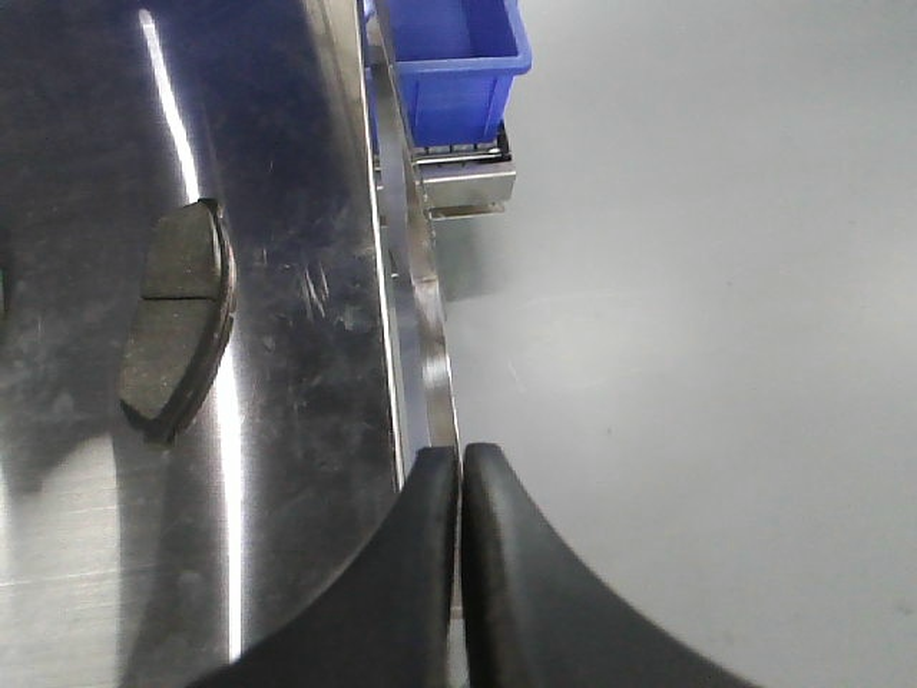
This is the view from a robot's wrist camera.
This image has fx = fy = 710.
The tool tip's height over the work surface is 6.0in.
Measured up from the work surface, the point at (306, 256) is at 0.0in.
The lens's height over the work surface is 10.9in.
